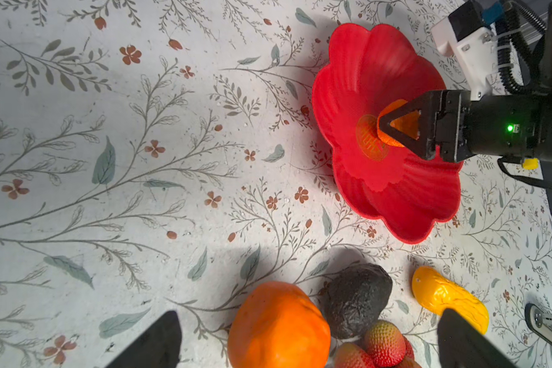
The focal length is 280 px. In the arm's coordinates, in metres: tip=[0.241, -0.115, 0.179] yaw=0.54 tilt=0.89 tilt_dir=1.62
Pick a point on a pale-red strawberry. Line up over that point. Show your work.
Pale-red strawberry: at (383, 340)
Spot straight below the gripper: (203, 285)
Error right in the image ≈ 0.160 m
Error up in the image ≈ -0.050 m
Image right, in the arm's axes = (cos(yaw), sin(yaw)) = (cos(0.54), sin(0.54)) = (0.858, 0.514)
Image up, in the arm's axes = (-sin(yaw), cos(yaw)) = (-0.514, 0.858)
Move = error right * image right + error up * image up = 0.160 * (0.858, 0.514) + (-0.050) * (-0.514, 0.858) = (0.163, 0.039) m
Goal = tip + move = (0.241, -0.115) + (0.163, 0.039) = (0.404, -0.076) m
Length of the move = sqrt(0.163^2 + 0.039^2) = 0.168 m
Already lined up (within 0.02 m)? 0.168 >= 0.02, so no
